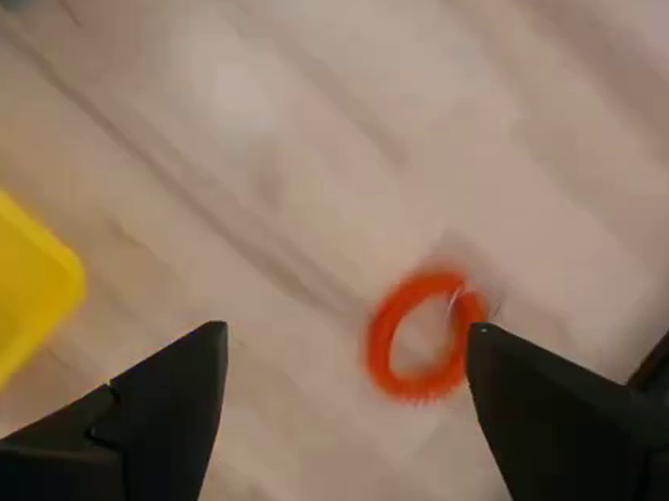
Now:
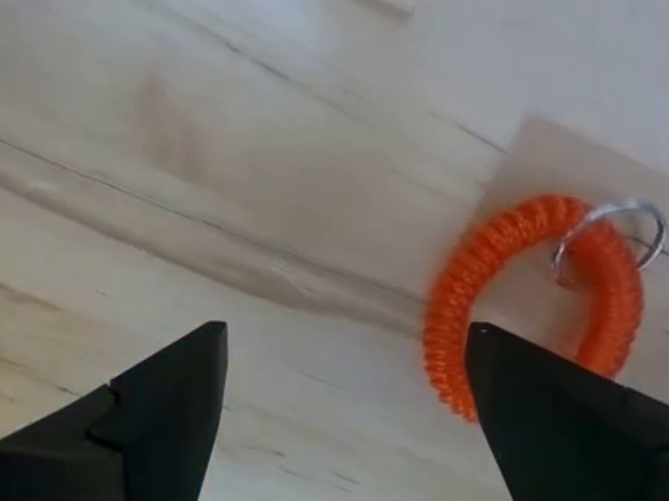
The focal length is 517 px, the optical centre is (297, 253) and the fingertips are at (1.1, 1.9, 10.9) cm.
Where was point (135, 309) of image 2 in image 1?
[197, 268]
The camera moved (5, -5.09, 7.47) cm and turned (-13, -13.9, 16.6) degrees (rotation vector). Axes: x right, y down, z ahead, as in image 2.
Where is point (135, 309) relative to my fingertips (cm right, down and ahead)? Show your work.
Match in image 1: (197, 268)
Lens distortion: small
With the camera's turn undone = (197, 268) rotated by (13, 13.9, -16.6) degrees = (313, 161)
Parallax in x = 313 - 135 = 178 px
Pixels from centre = 313 - 297 = 16 px
Depth = (focal length * move right - pixels from centre * move ahead) / parallax = (517 * 5 - 16 * 7.47) / 178 = (2585 - 119.52) / 178 = 2465.48 / 178 = 13.9 cm
Right of the camera = (x - centre x) * depth / focal length = (135 - 297) * 13.9 / 517 = -4.4 cm
Down from the camera = (y - centre y) * depth / focal length = (309 - 253) * 13.9 / 517 = 1.5 cm
Offset = (right, down, depth) - fingertips = (-4.4, 1.5, 13.9) - (1.1, 1.9, 10.9) = (-5.5, -0.4, 3.0) cm
Would closing now pinch that exact spot? no
